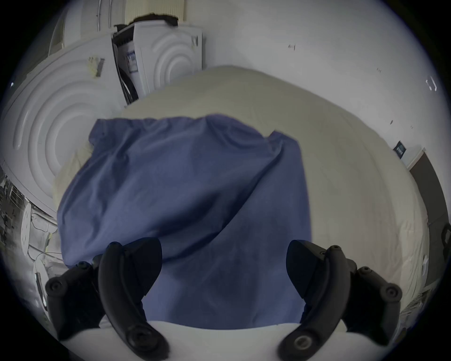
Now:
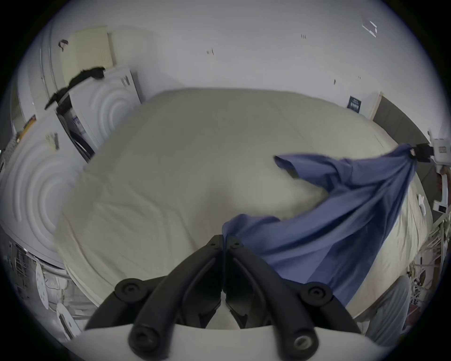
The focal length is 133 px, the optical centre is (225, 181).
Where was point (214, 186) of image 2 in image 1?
[336, 188]
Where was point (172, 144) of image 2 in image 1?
[270, 117]
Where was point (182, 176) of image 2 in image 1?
[300, 162]
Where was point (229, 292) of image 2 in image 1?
on the gripper
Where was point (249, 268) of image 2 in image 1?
on the gripper
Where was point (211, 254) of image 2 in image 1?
on the gripper
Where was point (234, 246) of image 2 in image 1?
on the gripper
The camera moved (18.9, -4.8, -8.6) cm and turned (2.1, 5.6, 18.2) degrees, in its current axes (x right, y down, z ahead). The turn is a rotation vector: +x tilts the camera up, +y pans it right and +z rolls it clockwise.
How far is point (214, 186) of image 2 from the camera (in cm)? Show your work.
Match in image 1: (336, 188)
Lens distortion: too large to triangulate
Depth by eye ~ 28.0 cm
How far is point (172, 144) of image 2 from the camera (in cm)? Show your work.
Match in image 1: (270, 117)
Lens distortion: too large to triangulate
Depth by eye ~ 37.2 cm
